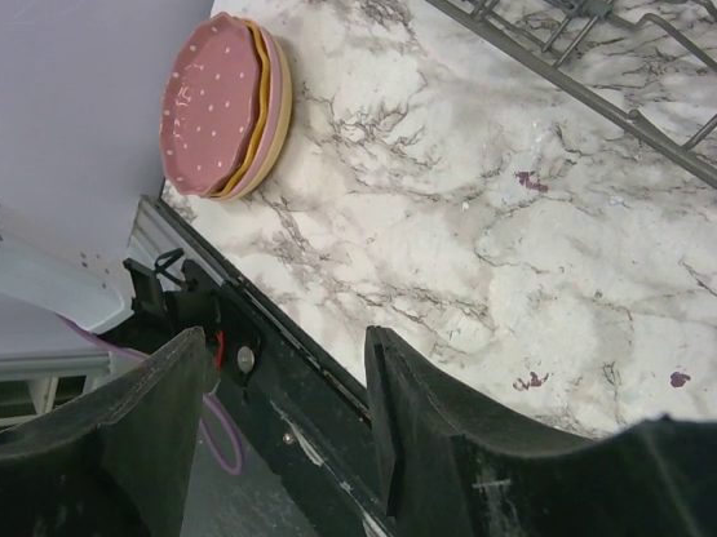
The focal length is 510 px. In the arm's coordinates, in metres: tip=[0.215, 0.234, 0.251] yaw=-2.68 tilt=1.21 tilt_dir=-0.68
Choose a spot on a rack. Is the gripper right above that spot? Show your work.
Rack: pixel (545, 17)
Going straight down, the gripper lands at: (592, 339)
Gap right in the image ~ -0.006 m
Gap up in the image ~ 0.214 m
Image right, in the arm's axes = (cos(yaw), sin(yaw)) = (cos(-2.68), sin(-2.68)) = (-0.895, -0.445)
Image up, in the arm's axes = (-sin(yaw), cos(yaw)) = (0.445, -0.895)
Move = gap right * image right + gap up * image up = -0.006 * (-0.895, -0.445) + 0.214 * (0.445, -0.895) = (0.101, -0.189) m
New position = tip + move = (0.215, 0.234) + (0.101, -0.189) = (0.316, 0.045) m
Length of the move = sqrt(0.101**2 + (-0.189)**2) = 0.214 m
Lined up (within 0.02 m)? 0.214 >= 0.02, so no
